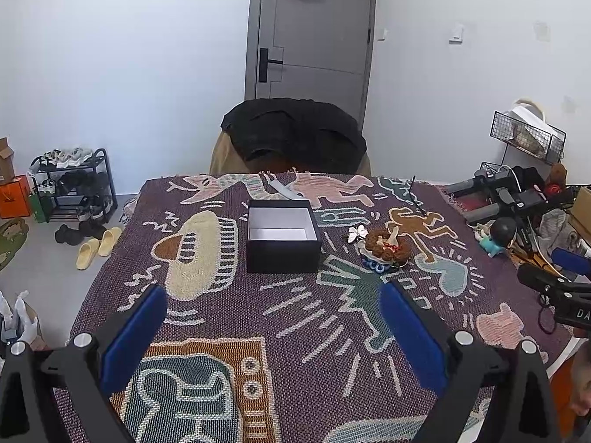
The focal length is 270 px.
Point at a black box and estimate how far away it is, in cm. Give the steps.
Pixel: (282, 229)
Endpoints: (247, 236), (320, 236)
Size in the image = 320 - 247 = 73 px
Real size ≈ 10.4 cm
Distance from the camera = focal length * real size / size in the image = 270 * 10.4 / 73 = 38.5 cm
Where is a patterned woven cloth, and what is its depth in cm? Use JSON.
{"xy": [290, 369], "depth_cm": 25.1}
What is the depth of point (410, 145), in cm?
137.6
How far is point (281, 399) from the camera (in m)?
0.218
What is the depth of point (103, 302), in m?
0.276
